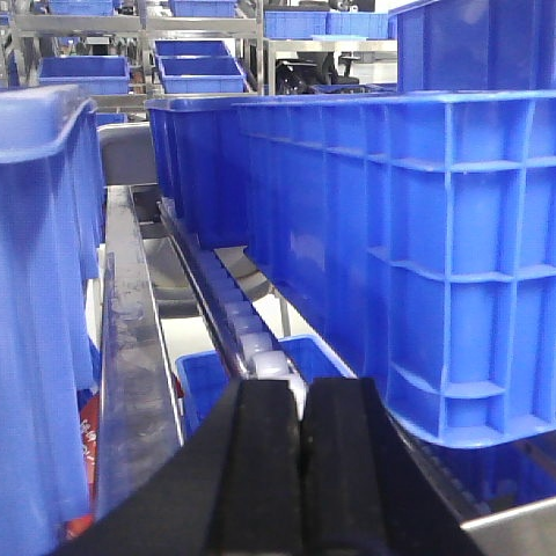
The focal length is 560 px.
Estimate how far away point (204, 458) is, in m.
0.084
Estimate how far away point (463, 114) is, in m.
0.233
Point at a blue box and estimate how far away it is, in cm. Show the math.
Pixel: (474, 243)
Edges: (455, 94), (464, 446)
Apparent span = sqrt((464 - 455)^2 + (446 - 94)^2) = 352 px
True span: about 15.8 cm
Distance from the camera = focal length * true span / apparent span = 560 * 15.8 / 352 = 25.1 cm
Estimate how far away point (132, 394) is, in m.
0.313
